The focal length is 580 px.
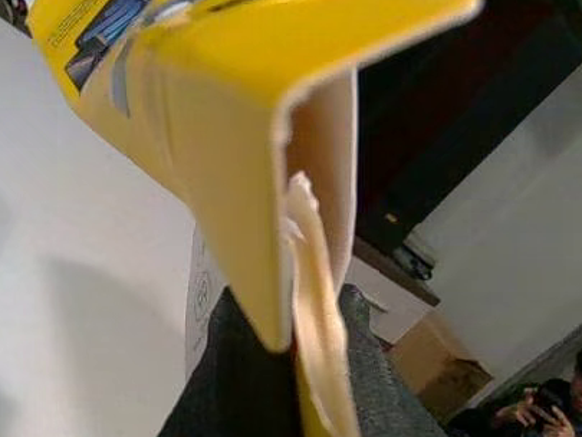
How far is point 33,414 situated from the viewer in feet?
0.759

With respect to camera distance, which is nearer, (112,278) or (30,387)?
(30,387)

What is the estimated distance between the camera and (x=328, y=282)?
0.235 feet

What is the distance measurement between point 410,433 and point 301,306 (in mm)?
20

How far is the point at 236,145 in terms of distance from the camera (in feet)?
0.244

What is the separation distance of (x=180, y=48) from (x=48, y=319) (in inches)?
9.24

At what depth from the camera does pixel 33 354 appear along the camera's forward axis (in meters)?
0.258

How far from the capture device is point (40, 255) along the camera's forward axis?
0.322 meters

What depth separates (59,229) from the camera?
1.180ft

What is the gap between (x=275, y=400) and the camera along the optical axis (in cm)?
6.6

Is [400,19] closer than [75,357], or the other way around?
[400,19]

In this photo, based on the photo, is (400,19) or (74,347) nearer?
(400,19)

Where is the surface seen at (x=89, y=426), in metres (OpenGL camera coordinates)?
(-0.090, -0.093, -0.247)

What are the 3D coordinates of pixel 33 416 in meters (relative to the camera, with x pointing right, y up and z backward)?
(-0.108, -0.083, -0.231)

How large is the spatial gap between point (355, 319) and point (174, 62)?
0.155ft

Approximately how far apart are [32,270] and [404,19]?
28.5cm

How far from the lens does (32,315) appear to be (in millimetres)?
277

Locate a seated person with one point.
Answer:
(579, 413)
